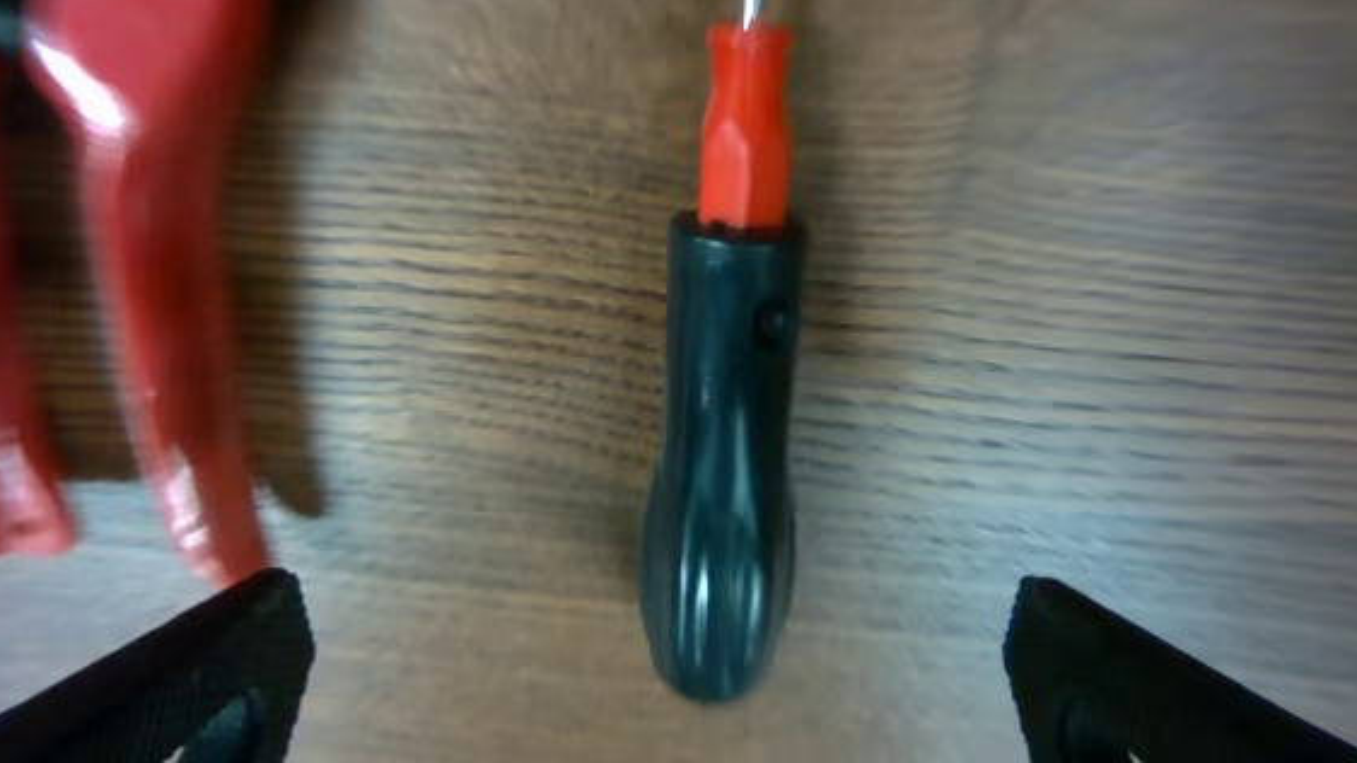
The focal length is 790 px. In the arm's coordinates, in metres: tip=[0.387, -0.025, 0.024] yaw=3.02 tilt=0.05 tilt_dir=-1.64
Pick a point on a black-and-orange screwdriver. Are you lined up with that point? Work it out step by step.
Black-and-orange screwdriver: at (718, 556)
Going straight down, the gripper lands at: (659, 535)
Error right in the picture ~ 0.007 m
Error up in the picture ~ -0.001 m
Picture right, in the arm's axes = (cos(yaw), sin(yaw)) = (cos(3.02), sin(3.02)) = (-0.993, 0.121)
Picture up, in the arm's axes = (-sin(yaw), cos(yaw)) = (-0.121, -0.993)
Move = error right * picture right + error up * picture up = 0.007 * (-0.993, 0.121) + (-0.001) * (-0.121, -0.993) = (-0.007, 0.002) m
New position = tip + move = (0.387, -0.025) + (-0.007, 0.002) = (0.380, -0.023) m
Length of the move = sqrt((-0.007)**2 + 0.002**2) = 0.007 m
Lined up (within 0.02 m)? 0.007 < 0.02, so yes
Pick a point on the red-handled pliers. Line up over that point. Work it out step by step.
Red-handled pliers: at (143, 22)
Going straight down, the gripper lands at: (659, 535)
Error right in the picture ~ -0.060 m
Error up in the picture ~ 0.067 m
Picture right, in the arm's axes = (cos(yaw), sin(yaw)) = (cos(3.02), sin(3.02)) = (-0.993, 0.121)
Picture up, in the arm's axes = (-sin(yaw), cos(yaw)) = (-0.121, -0.993)
Move = error right * picture right + error up * picture up = -0.060 * (-0.993, 0.121) + 0.067 * (-0.121, -0.993) = (0.051, -0.074) m
New position = tip + move = (0.387, -0.025) + (0.051, -0.074) = (0.438, -0.099) m
Length of the move = sqrt(0.051**2 + (-0.074)**2) = 0.090 m
Lined up before moving (within 0.02 m)? 0.090 >= 0.02, so no
